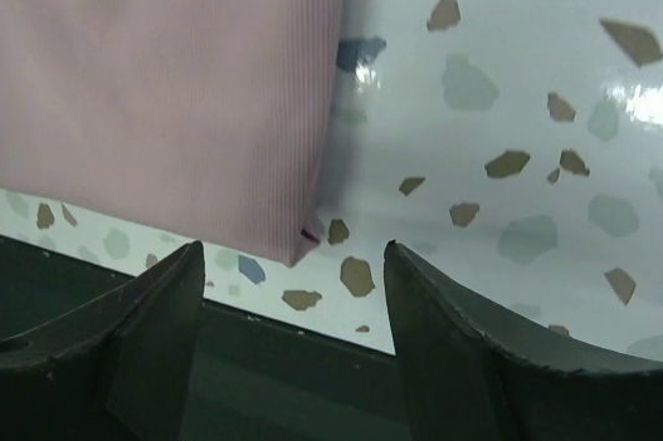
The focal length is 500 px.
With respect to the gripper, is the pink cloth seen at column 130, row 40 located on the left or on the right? left
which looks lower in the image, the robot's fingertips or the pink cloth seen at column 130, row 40 the robot's fingertips
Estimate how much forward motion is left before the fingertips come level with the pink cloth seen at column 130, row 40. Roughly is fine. approx. 0.09 meters
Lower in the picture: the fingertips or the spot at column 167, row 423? the spot at column 167, row 423
